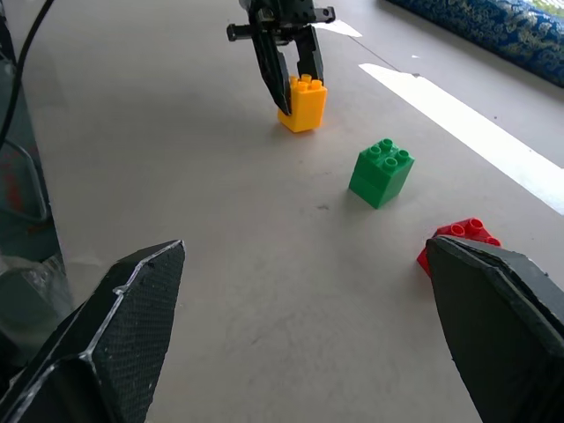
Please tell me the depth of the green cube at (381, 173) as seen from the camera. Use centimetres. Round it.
25cm.
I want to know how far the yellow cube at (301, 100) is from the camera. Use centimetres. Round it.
30cm.
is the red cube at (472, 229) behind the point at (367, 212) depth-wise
No.
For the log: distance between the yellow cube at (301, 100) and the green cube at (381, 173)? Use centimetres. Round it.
10cm.
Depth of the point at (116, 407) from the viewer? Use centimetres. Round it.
6cm.
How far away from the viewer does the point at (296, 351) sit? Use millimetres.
192mm.
